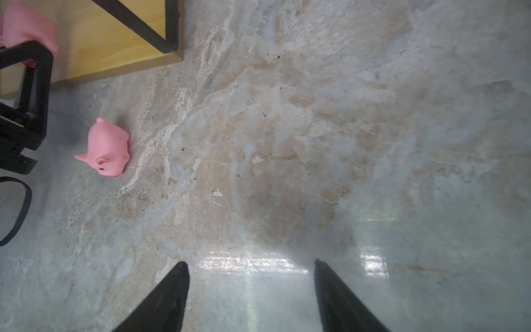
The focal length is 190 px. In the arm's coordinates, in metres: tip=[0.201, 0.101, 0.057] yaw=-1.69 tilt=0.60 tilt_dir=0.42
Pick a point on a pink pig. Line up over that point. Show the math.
Pink pig: at (107, 156)
Where the gripper would land: (270, 240)
Error right in the image ≈ -0.139 m
Error up in the image ≈ 0.061 m
Image right, in the arm's axes = (cos(yaw), sin(yaw)) = (cos(-1.69), sin(-1.69)) = (-0.119, -0.993)
Image up, in the arm's axes = (-sin(yaw), cos(yaw)) = (0.993, -0.119)
Move = error right * image right + error up * image up = -0.139 * (-0.119, -0.993) + 0.061 * (0.993, -0.119) = (0.077, 0.131) m
Target = tip + move = (0.201, 0.101) + (0.077, 0.131) = (0.278, 0.232) m
Distance to move = sqrt(0.077^2 + 0.131^2) = 0.152 m
Lined up before moving (within 0.02 m)? 0.152 >= 0.02, so no
